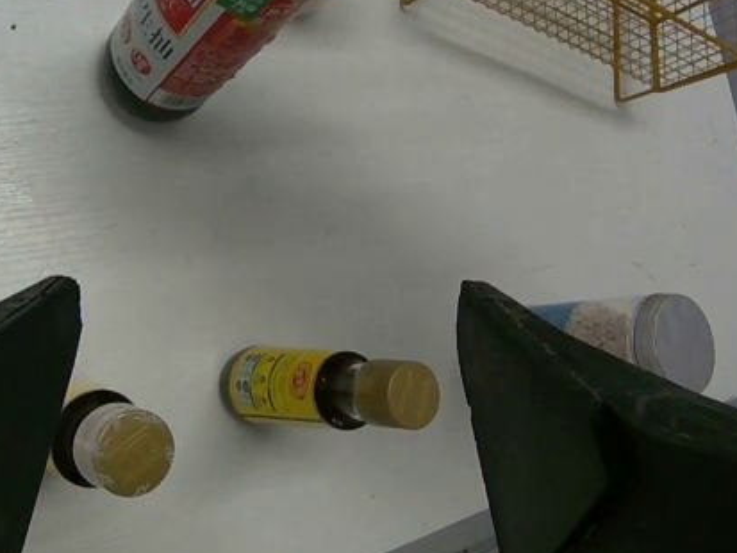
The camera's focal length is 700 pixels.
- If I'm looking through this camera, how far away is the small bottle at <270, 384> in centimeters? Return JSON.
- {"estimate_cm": 36}
